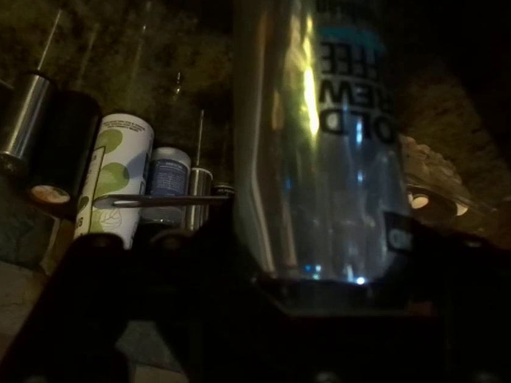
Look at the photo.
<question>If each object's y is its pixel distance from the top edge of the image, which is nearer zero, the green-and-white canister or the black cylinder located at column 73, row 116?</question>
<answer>the black cylinder</answer>
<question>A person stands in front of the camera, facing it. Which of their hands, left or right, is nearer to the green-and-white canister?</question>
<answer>right</answer>
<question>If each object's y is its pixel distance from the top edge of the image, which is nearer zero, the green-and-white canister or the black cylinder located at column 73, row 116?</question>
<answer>the black cylinder</answer>
